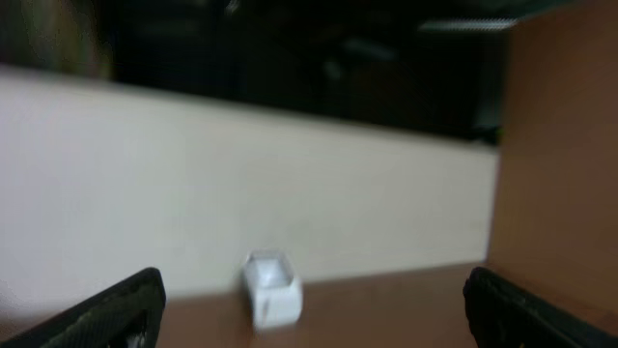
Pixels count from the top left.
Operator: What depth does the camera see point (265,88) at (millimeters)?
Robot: Approx. 772 mm.
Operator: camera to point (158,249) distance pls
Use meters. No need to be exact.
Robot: Approx. 0.58 m.
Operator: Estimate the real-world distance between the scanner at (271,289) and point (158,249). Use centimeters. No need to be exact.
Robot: Approx. 23 cm.
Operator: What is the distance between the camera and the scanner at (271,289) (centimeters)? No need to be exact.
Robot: Approx. 54 cm.
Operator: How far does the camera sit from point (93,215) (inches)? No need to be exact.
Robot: Approx. 21 in.
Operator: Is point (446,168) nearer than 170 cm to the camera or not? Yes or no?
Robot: Yes.
